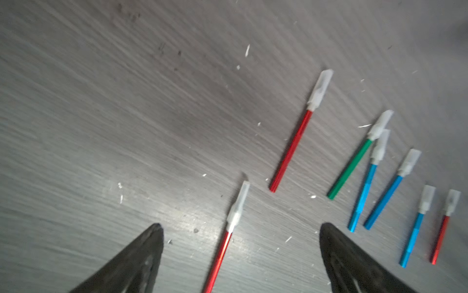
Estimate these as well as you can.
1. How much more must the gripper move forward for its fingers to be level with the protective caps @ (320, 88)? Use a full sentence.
Only counting the approach direction, the protective caps @ (320, 88) is forward of the fingertip plane by 128 mm.
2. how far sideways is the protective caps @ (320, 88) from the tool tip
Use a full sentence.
In the left-right direction, the protective caps @ (320, 88) is displaced from the claw by 92 mm to the right.
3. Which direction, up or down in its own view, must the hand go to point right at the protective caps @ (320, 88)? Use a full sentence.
Judging by the wrist camera, the tool tip reaches alignment with the protective caps @ (320, 88) by moving up.
